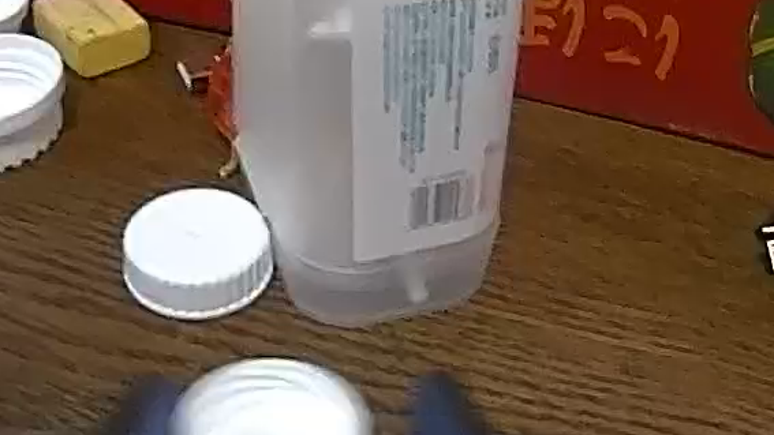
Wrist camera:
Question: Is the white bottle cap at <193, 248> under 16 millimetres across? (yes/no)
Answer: No

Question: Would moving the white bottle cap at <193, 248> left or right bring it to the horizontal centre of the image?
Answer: Right

